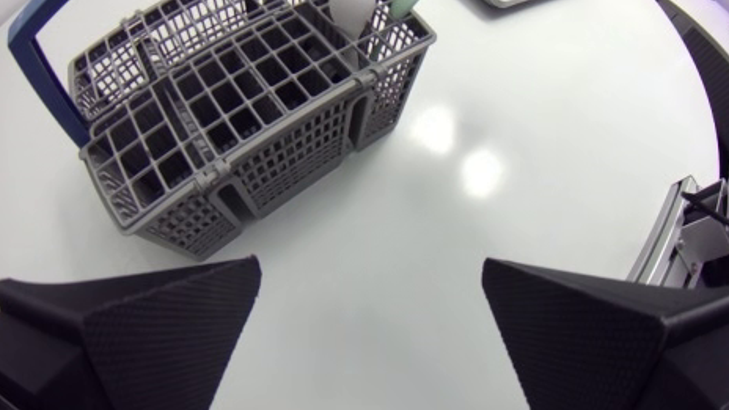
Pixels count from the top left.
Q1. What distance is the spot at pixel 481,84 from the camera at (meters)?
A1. About 0.345m.

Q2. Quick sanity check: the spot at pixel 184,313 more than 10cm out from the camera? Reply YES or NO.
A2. NO.

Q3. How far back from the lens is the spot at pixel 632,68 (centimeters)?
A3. About 39.8cm.

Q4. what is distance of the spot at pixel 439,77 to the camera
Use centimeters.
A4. About 34.1cm.

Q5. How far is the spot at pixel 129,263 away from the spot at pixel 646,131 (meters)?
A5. About 0.608m.

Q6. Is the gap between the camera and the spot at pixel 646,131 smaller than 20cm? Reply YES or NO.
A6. NO.

